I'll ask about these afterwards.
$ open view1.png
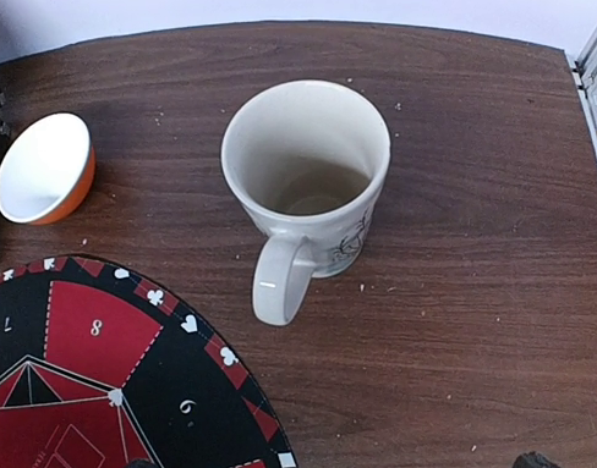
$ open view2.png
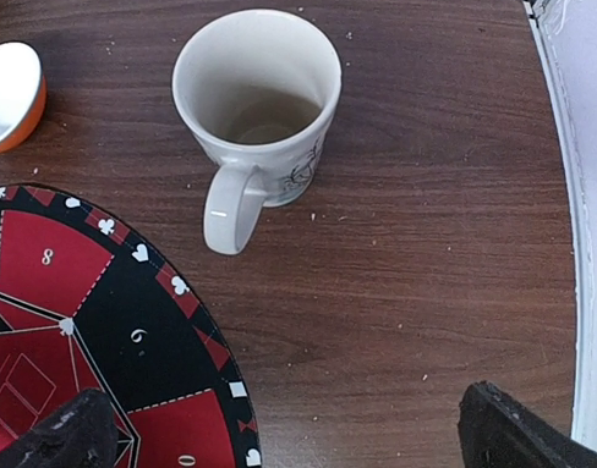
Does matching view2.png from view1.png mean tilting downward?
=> yes
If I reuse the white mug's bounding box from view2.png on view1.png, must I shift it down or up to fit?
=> down
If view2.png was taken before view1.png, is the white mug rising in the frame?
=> no
